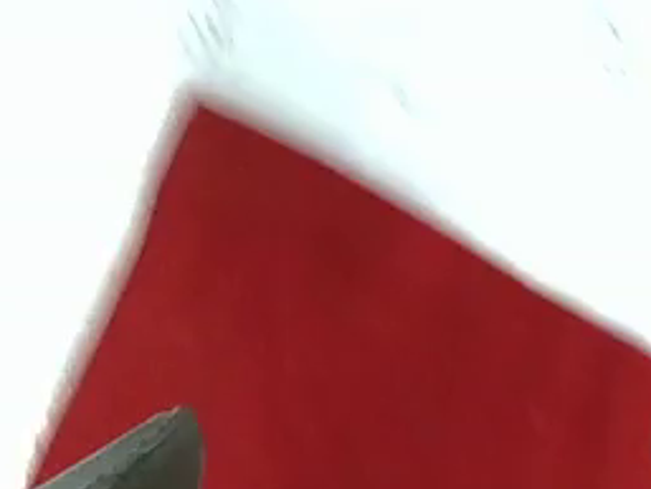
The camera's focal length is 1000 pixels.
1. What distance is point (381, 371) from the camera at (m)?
Roughly 0.255 m.
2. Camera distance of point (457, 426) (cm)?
Roughly 25.8 cm from the viewpoint.
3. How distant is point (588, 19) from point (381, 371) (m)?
Just about 0.105 m.
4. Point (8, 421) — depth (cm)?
I'd estimate 24.8 cm.
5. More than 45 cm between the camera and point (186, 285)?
No.
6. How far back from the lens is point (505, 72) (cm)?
I'd say 25.2 cm.
